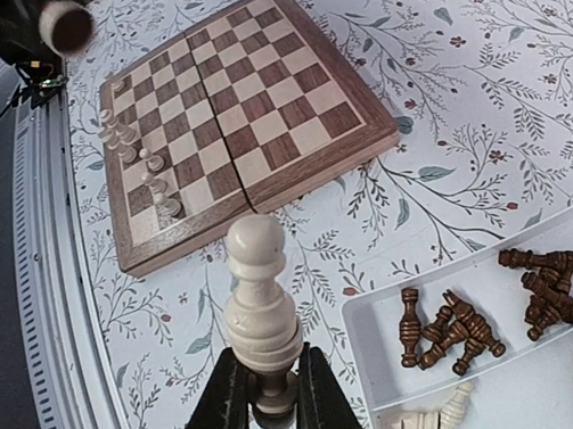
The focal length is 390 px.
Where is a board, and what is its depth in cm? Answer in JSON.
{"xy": [251, 105], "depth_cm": 38.3}
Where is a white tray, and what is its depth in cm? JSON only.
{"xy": [532, 369], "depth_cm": 20.7}
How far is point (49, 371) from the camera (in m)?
0.338
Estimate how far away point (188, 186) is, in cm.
36.1
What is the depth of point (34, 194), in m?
0.480
